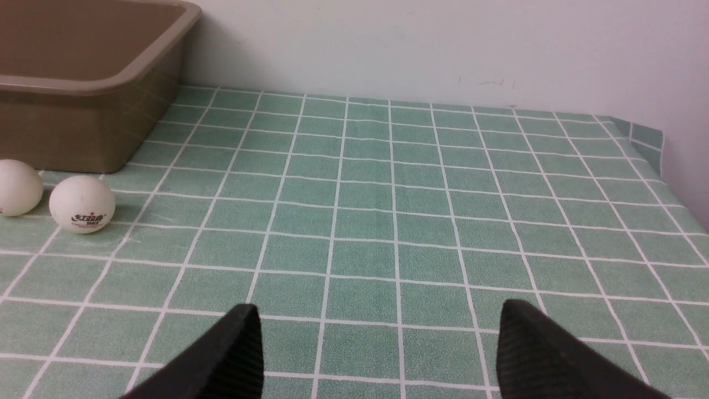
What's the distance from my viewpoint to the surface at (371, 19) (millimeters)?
The camera sees the surface at (371, 19) at a depth of 501 millimeters.
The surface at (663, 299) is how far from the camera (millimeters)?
The depth of the surface at (663, 299) is 342 millimeters.
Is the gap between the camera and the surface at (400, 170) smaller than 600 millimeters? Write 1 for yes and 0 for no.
1
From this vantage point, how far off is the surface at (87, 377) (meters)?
From the viewpoint of this photo, the surface at (87, 377) is 0.258 meters away.
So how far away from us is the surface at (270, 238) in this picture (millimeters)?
In this image, the depth of the surface at (270, 238) is roughly 356 millimeters.
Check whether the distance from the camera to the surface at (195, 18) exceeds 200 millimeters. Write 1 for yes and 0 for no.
1
